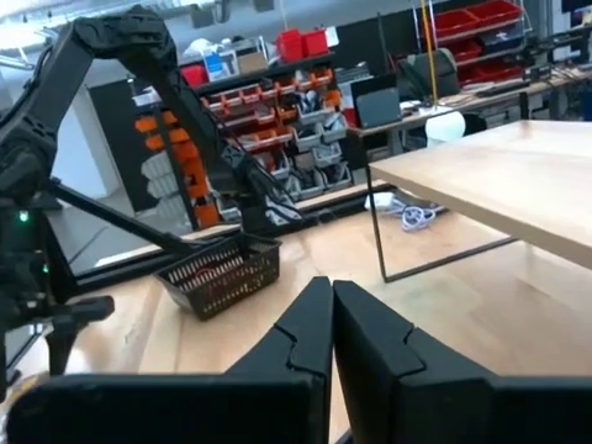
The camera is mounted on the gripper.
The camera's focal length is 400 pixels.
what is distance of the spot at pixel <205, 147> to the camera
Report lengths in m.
0.655 meters
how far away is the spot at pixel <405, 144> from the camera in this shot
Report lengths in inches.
93.6 inches
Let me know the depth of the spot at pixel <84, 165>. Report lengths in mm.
3775 millimeters
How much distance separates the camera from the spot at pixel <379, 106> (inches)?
83.8 inches
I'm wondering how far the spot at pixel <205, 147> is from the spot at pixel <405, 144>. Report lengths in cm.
192.5 centimeters
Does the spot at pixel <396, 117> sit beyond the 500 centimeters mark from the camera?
No
